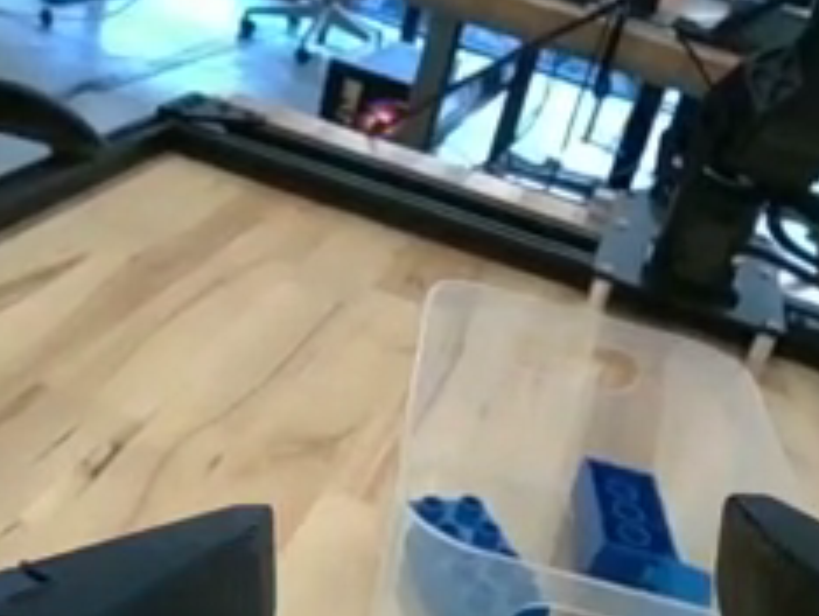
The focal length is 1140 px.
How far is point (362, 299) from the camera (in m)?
0.648
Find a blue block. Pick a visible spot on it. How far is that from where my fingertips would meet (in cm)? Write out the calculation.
Where the fingertips would meet: at (498, 552), depth ≈ 11.0 cm
Blue block: at (617, 512), depth ≈ 45.9 cm
Ahead = object depth - fingertip depth = 45.9 - 11.0 = 34.9 cm
Right of the fingertips ≈ 8.1 cm
Down from the fingertips ≈ 4.5 cm
Total distance = √(ahead² + right² + down²) = √(34.9² + 8.1² + 4.5²) = 36.1 cm
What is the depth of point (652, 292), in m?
0.721
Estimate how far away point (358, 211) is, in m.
0.770
